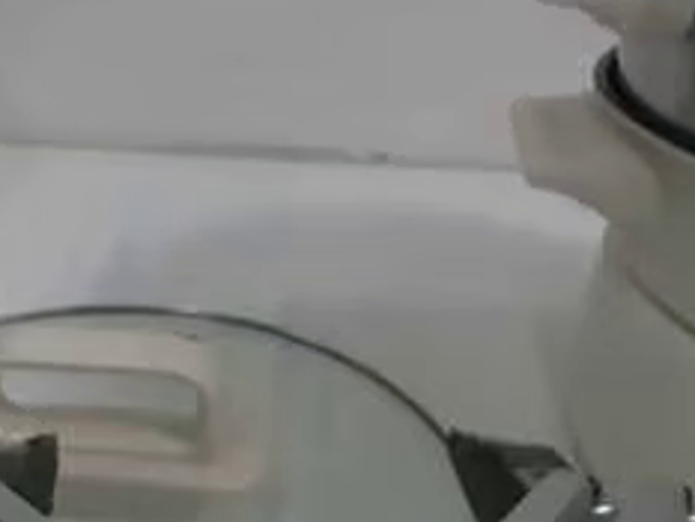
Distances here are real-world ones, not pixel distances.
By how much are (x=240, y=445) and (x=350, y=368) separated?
11.7 centimetres

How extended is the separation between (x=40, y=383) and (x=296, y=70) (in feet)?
1.23

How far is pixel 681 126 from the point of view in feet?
1.04

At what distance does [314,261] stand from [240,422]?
8.54 inches

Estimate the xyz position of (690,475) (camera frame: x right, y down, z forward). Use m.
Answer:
(0.106, 0.067, 0.331)

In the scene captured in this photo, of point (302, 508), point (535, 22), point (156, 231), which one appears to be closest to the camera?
point (302, 508)

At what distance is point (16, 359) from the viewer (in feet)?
1.06

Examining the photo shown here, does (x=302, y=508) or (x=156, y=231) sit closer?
(x=302, y=508)

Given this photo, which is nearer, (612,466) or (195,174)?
(612,466)

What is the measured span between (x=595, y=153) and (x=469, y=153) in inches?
14.52

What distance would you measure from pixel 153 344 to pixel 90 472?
52mm

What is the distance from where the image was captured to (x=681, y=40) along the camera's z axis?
0.31m

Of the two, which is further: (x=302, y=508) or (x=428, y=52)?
(x=428, y=52)

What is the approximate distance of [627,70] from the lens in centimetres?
35.7

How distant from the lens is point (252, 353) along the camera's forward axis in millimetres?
461

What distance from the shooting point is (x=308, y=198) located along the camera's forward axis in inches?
25.25

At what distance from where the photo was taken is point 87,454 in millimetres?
342

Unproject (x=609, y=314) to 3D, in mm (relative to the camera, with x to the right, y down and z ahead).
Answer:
(92, 19, 372)

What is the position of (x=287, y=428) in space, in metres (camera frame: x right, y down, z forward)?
(-0.026, 0.069, 0.411)

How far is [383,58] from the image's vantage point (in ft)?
2.21

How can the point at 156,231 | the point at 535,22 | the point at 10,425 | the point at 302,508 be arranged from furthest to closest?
the point at 535,22, the point at 156,231, the point at 302,508, the point at 10,425

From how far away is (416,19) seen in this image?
2.174 ft

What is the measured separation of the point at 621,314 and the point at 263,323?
0.19 meters
